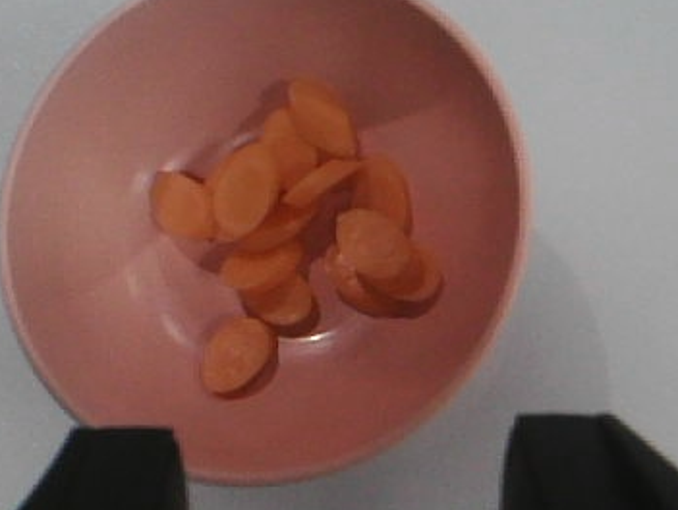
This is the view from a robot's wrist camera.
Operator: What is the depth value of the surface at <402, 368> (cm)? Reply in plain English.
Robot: Looking through the camera, the surface at <402, 368> is about 25.1 centimetres away.
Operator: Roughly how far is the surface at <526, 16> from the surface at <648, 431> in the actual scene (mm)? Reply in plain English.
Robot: The real-world distance between the surface at <526, 16> and the surface at <648, 431> is approximately 132 millimetres.
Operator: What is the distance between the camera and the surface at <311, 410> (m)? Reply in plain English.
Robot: Measured from the camera, the surface at <311, 410> is 0.252 metres away.
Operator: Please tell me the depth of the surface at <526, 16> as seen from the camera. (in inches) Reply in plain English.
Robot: The surface at <526, 16> lies at roughly 11.8 inches from the camera.
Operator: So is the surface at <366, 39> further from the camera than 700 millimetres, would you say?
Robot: Nope
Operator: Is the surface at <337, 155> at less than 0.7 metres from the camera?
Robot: Yep
